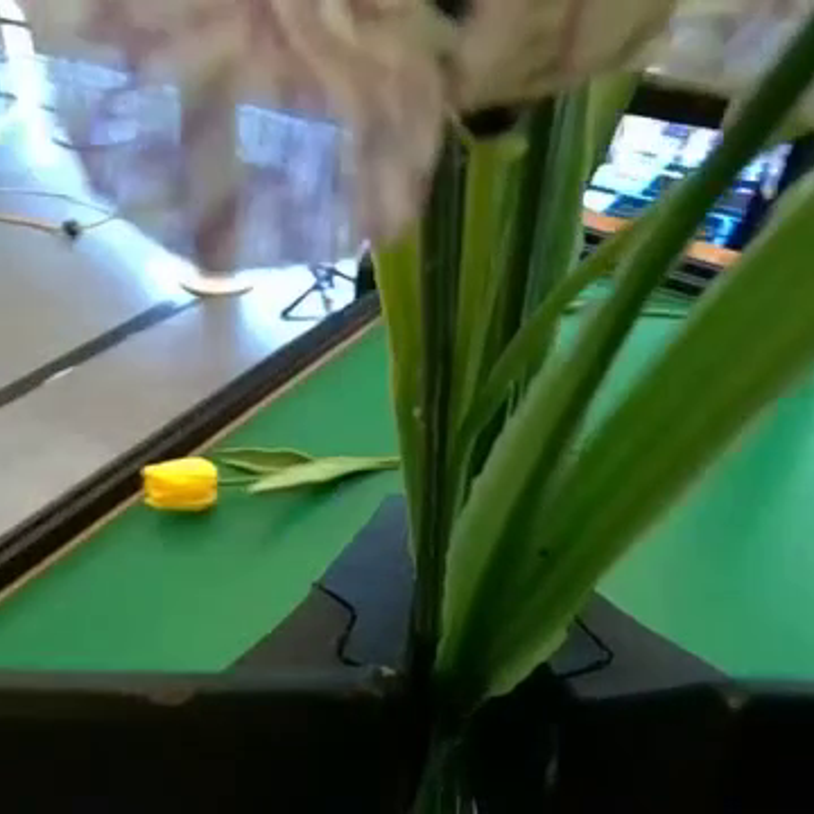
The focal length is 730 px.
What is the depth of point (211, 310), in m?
2.361
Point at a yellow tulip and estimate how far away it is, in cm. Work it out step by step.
Location: (179, 482)
Edge pixels: (143, 483), (218, 483)
Apparent size = 218 - 143 = 75 px
Physical size ~ 4.6 cm
Distance = focal length * physical size / apparent size = 730 * 4.6 / 75 = 44.8 cm
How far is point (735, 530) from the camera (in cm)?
51.1
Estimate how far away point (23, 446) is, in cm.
175.8
